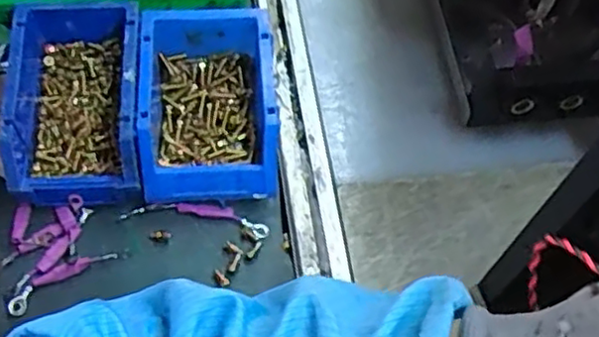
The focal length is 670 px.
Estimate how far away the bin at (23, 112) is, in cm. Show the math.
Endpoints: (50, 4), (50, 207)
Actual size ≈ 16.8 cm
Size in pixels = 207 − 4 = 203 px
Depth = focal length × actual size ÷ size in pixels = 670 × 16.8 ÷ 203 = 55.4 cm
